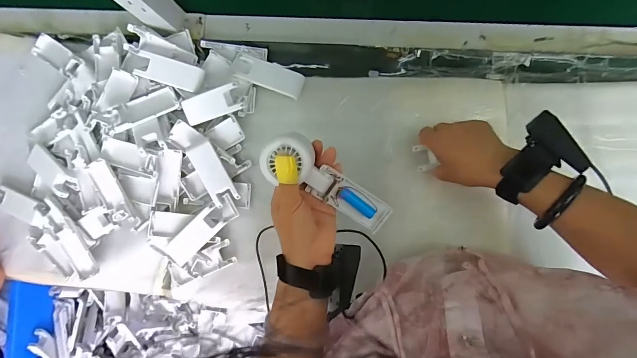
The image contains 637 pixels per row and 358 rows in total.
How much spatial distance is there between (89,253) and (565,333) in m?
0.602

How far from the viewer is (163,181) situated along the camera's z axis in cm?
53.0

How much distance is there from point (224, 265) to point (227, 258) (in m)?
0.012

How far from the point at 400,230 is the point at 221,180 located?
292 millimetres

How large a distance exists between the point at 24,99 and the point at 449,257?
69.9cm

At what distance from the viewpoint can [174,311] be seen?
0.659m

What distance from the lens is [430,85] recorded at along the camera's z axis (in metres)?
0.515

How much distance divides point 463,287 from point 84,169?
543mm

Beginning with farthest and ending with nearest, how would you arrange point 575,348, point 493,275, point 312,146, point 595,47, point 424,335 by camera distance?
point 595,47 → point 312,146 → point 493,275 → point 424,335 → point 575,348

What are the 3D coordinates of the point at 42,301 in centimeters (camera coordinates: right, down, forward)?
(-53.2, 23.6, 67.1)

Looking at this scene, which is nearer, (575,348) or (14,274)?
(575,348)

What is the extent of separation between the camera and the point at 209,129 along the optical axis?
535 mm

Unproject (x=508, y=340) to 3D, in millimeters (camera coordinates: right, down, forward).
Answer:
(140, 119, 256)

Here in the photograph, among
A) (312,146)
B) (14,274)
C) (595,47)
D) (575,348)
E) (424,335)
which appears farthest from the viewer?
(14,274)

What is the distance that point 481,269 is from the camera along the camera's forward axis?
12.42 inches

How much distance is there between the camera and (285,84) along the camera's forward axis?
52.4 centimetres

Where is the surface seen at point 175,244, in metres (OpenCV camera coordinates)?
(-0.217, 0.100, 0.528)

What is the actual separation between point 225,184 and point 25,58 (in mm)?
401

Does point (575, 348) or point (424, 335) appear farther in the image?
point (424, 335)

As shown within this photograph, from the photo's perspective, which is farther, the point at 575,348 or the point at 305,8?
the point at 305,8

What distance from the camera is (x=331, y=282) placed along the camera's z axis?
380 mm

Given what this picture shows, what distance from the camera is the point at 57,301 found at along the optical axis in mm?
690

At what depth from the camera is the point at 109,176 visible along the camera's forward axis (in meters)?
0.516
